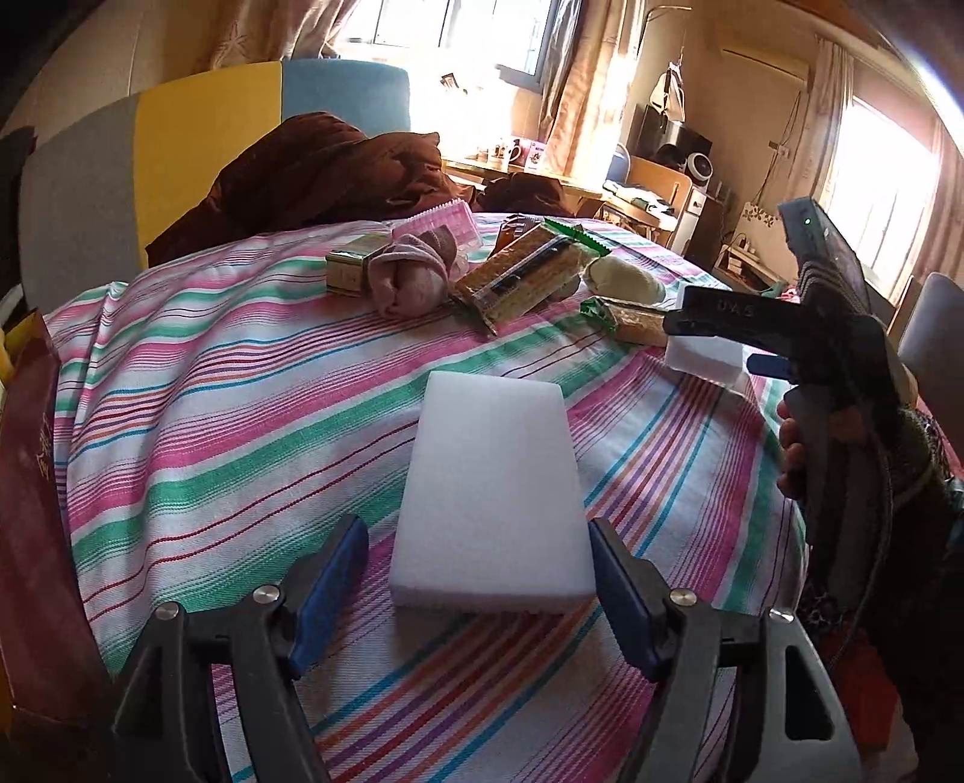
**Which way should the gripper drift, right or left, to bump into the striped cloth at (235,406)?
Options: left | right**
left

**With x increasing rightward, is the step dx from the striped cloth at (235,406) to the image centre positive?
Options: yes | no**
yes

